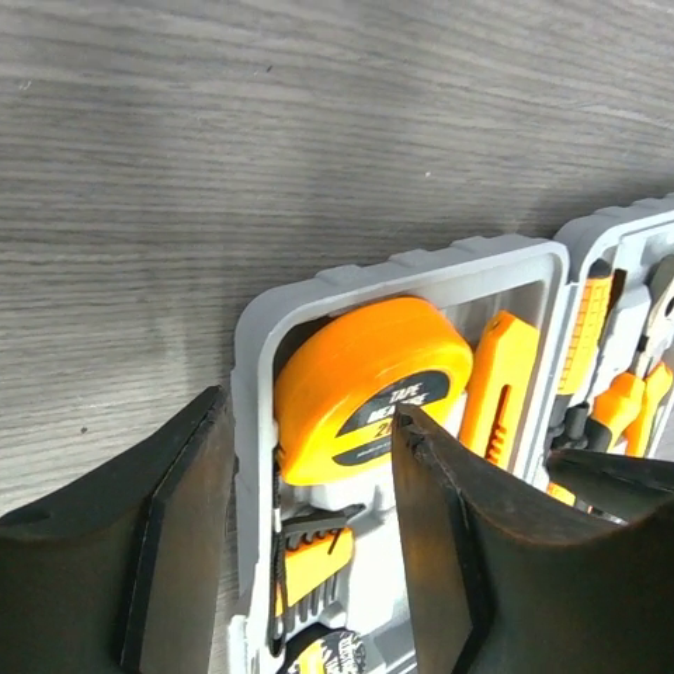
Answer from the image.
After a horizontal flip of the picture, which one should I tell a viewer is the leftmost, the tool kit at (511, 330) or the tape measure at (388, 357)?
The tool kit.

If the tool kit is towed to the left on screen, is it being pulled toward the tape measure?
Yes.

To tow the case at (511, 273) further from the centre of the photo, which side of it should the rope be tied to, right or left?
Right.

